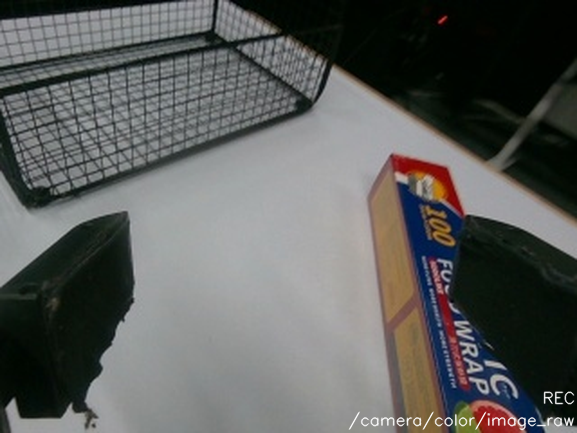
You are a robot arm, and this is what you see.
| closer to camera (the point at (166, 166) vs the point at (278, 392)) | The point at (278, 392) |
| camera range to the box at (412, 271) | 26.1 cm |
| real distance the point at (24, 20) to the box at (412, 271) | 52.7 cm |
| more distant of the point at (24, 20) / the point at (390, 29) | The point at (390, 29) |
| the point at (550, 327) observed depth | 6.9 cm |
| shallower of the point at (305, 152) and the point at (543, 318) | The point at (543, 318) |
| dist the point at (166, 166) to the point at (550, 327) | 31.9 cm |
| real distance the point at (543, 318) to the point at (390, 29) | 214.7 cm |
